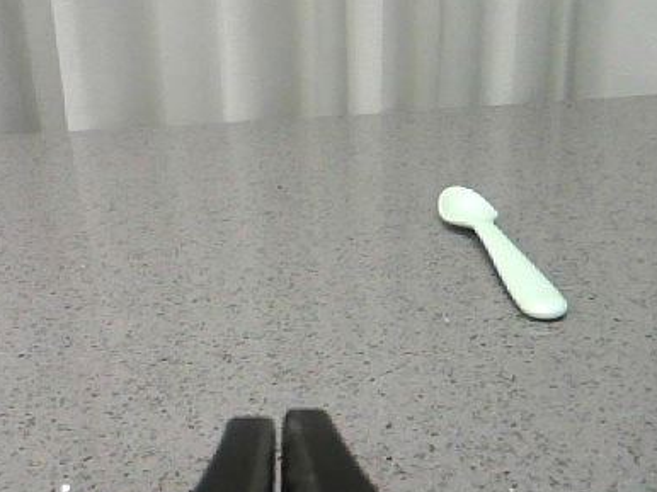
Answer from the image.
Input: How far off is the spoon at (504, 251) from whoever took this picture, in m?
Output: 0.457 metres
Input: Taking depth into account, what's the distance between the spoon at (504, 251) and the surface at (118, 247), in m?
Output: 0.224 metres
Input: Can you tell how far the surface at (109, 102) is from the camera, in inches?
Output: 30.8 inches
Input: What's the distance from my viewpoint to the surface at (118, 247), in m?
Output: 0.503 metres
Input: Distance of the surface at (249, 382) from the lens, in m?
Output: 0.358 metres
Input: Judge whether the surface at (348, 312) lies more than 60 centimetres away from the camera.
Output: No
